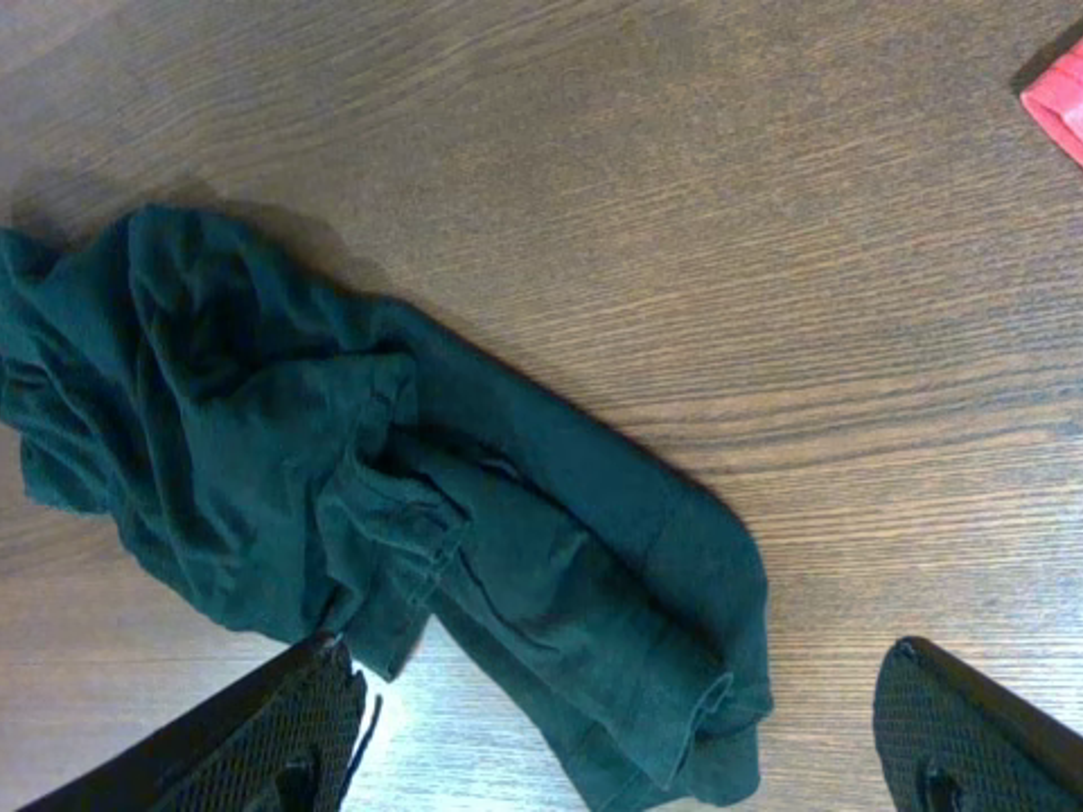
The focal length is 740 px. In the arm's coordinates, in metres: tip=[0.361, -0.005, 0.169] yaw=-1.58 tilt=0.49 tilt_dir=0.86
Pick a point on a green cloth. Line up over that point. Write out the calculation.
Green cloth: at (344, 481)
Spot straight below the gripper: (808, 448)
Offset right in the image ≈ -0.194 m
Offset up in the image ≈ -0.026 m
Image right, in the arm's axes = (cos(yaw), sin(yaw)) = (cos(-1.58), sin(-1.58)) = (-0.009, -1.000)
Image up, in the arm's axes = (-sin(yaw), cos(yaw)) = (1.000, -0.009)
Move = offset right × image right + offset up × image up = -0.194 × (-0.009, -1.000) + (-0.026) × (1.000, -0.009) = (-0.024, 0.194) m
Target = tip + move = (0.361, -0.005) + (-0.024, 0.194) = (0.337, 0.189) m
Distance to move = √((-0.024)² + 0.194²) = 0.195 m
Already lined up (within 0.02 m)? 0.195 ≥ 0.02, so no
